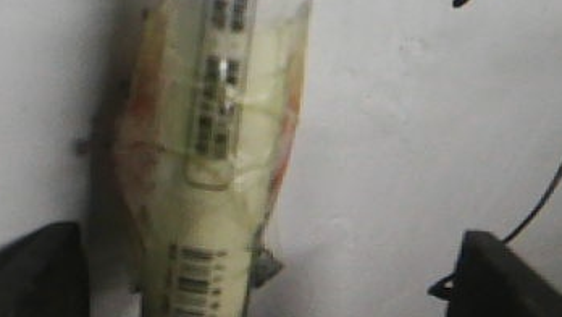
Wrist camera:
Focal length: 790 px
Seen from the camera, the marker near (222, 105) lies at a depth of 9.8 centimetres.
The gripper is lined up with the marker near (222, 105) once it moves 0.6 centimetres left and 3.2 centimetres up.
